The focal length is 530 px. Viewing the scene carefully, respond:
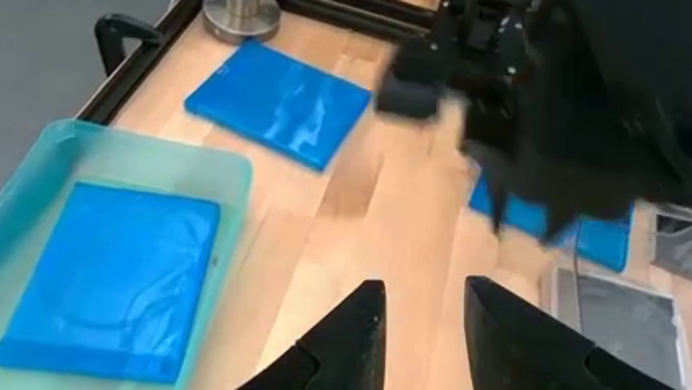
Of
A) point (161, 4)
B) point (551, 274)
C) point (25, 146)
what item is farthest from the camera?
point (161, 4)

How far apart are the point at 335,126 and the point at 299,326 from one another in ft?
0.82

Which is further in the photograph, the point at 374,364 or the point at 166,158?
the point at 166,158

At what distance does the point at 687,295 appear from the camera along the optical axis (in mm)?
551

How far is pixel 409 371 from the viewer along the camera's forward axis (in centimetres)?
46.0

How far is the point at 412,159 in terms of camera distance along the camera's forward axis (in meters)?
0.61

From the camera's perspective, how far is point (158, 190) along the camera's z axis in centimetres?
53.1

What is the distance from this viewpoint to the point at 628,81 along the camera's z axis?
5.92 inches

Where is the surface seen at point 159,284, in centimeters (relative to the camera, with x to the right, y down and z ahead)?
(-16.2, 7.8, 46.6)

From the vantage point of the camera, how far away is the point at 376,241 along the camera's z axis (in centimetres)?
53.7

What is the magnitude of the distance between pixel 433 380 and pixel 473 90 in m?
0.29

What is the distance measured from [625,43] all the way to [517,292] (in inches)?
16.36

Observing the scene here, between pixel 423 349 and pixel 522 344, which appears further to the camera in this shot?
pixel 423 349

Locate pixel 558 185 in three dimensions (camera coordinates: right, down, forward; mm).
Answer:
(82, -3, 202)

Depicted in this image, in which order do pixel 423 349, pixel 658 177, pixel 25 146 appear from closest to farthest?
pixel 658 177
pixel 423 349
pixel 25 146

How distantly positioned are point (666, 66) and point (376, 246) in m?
0.40

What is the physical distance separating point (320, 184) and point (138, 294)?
0.699 ft

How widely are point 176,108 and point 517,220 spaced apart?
0.40m

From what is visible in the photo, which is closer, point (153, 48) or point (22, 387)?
point (22, 387)

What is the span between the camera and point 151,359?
424mm

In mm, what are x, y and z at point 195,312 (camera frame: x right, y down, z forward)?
(-129, 101, 458)

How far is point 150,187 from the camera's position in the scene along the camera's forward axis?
531 mm

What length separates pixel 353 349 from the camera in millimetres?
72
